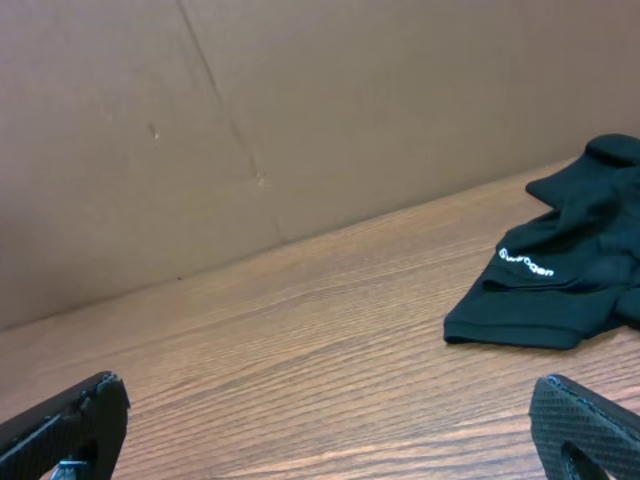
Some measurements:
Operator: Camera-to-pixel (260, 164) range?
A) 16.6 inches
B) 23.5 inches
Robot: B)
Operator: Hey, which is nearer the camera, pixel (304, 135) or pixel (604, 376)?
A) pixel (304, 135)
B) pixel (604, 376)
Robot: B)
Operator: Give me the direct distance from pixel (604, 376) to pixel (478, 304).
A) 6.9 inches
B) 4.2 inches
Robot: B)
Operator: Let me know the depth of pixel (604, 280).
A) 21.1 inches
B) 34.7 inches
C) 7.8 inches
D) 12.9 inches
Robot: D)
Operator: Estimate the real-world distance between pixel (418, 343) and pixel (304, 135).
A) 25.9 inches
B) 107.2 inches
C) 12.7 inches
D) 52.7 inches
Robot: C)
